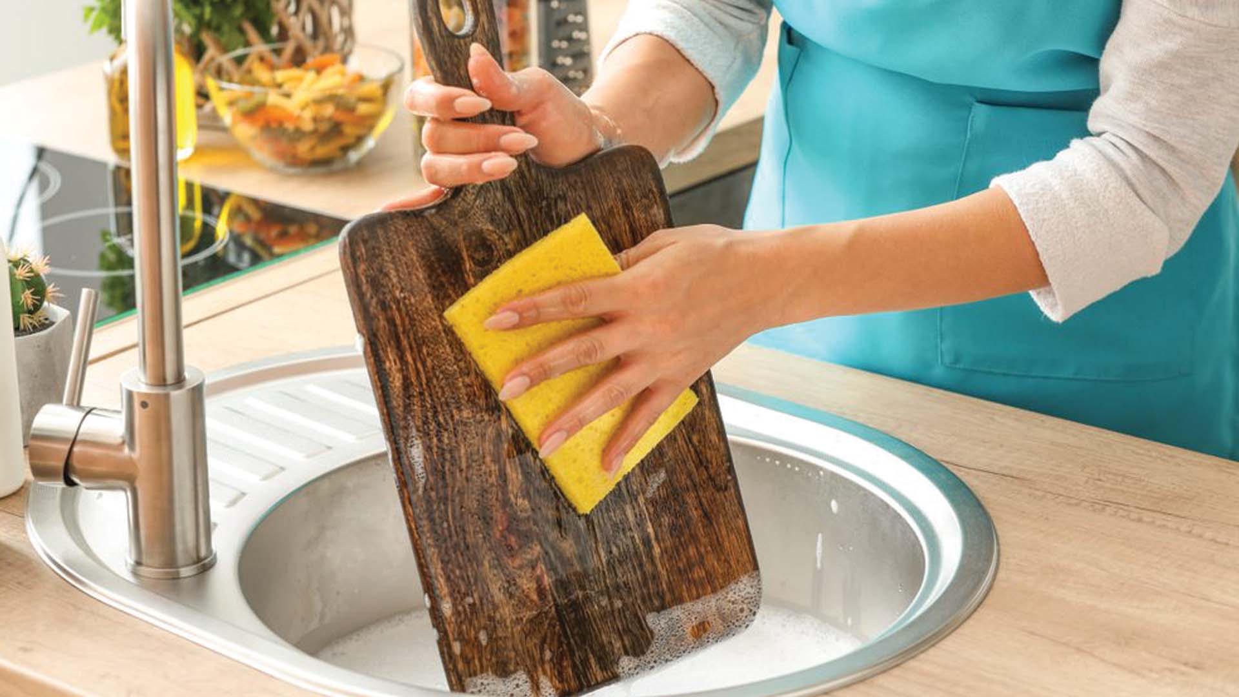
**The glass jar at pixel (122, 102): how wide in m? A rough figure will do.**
0.1 m

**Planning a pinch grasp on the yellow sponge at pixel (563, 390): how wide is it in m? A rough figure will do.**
0.1 m

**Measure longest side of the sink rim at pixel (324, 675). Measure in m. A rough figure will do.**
0.5 m

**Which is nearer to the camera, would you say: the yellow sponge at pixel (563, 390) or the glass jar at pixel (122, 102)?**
The yellow sponge

